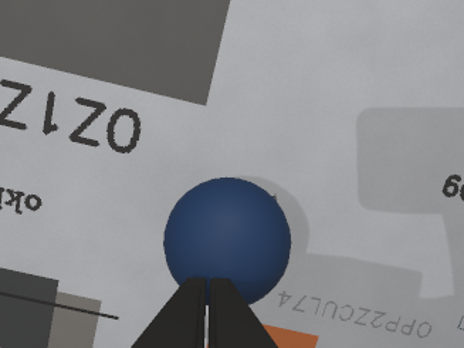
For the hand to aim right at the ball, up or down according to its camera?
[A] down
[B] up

B

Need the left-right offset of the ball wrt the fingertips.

0.6 cm to the right

